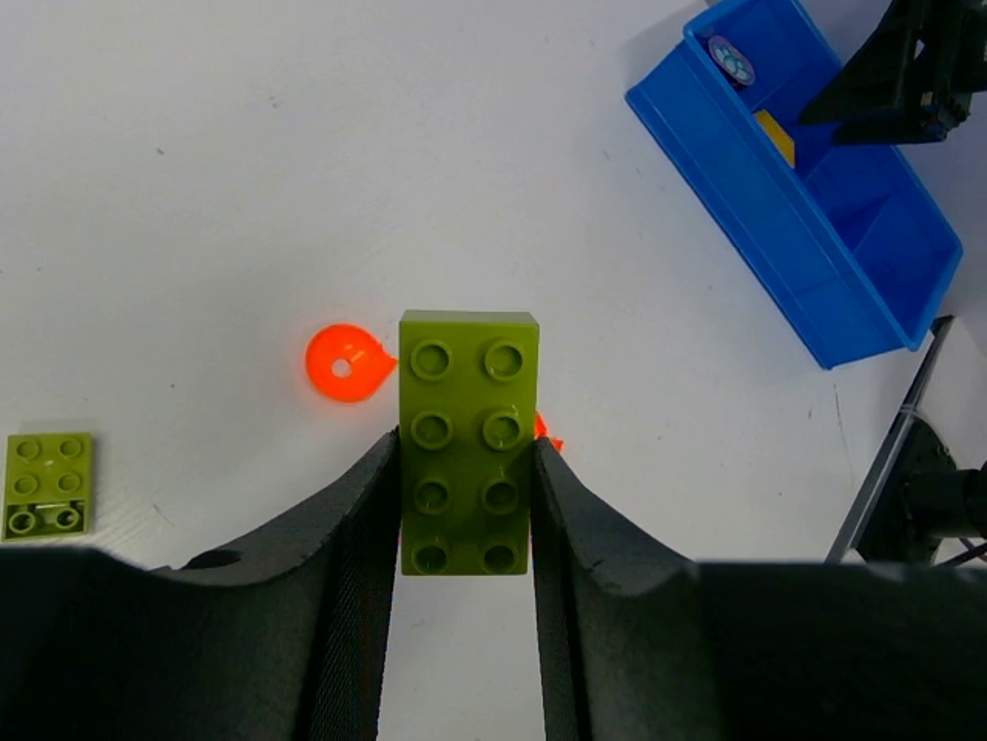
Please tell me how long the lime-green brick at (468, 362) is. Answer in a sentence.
The estimate for the length of the lime-green brick at (468, 362) is 2.4 inches.
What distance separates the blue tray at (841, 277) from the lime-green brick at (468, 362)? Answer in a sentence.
A string stretched from the blue tray at (841, 277) to the lime-green brick at (468, 362) would measure 19.9 inches.
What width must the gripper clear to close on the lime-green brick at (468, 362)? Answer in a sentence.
In reality, the lime-green brick at (468, 362) is 1.2 inches wide.
